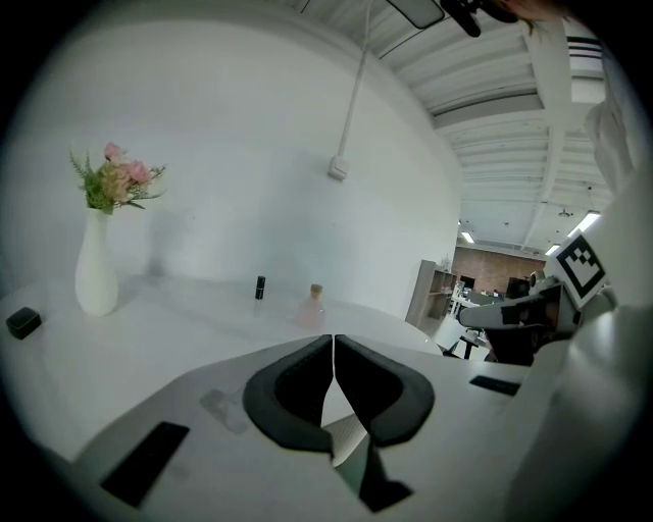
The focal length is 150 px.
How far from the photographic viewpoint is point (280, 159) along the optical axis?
1.729 ft

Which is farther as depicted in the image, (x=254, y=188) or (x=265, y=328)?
(x=254, y=188)

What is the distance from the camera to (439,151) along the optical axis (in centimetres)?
118.1

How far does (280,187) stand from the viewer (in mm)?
551

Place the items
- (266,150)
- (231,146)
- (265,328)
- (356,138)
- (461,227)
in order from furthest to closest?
(461,227), (356,138), (266,150), (231,146), (265,328)

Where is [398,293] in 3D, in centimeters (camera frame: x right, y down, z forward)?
(51.9, 24.5, 110.0)

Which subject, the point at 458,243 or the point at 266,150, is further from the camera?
the point at 458,243

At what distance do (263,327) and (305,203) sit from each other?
19.67 inches

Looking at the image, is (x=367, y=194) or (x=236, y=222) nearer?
(x=236, y=222)

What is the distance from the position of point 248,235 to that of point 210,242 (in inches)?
5.43

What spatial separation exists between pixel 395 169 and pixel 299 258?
2.715ft

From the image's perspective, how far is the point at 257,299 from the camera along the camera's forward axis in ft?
1.474

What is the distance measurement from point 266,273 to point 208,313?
303mm

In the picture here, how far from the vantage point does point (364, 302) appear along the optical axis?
0.914 m

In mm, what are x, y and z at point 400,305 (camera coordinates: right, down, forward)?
(568, 360, 1155)

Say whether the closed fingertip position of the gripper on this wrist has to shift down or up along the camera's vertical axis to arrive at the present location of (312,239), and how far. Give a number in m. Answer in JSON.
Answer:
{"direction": "up", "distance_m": 0.149}

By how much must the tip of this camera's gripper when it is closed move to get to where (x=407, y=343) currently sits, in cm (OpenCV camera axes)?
(20.6, 17.4, 25.9)

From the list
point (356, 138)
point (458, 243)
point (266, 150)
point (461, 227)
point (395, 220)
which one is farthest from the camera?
point (458, 243)

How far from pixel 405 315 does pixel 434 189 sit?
1178mm

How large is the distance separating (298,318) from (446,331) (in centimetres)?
150.4

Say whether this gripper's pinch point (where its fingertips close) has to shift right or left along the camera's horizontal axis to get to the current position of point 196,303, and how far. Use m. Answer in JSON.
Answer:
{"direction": "left", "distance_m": 0.347}

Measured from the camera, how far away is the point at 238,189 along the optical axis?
0.476 meters

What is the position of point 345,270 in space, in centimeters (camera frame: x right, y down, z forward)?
(7.9, 5.1, 79.1)

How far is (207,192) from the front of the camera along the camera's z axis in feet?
1.386

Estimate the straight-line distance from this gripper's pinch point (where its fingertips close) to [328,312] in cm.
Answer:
39.4

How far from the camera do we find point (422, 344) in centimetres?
37.1

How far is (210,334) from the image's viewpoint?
23.1 centimetres
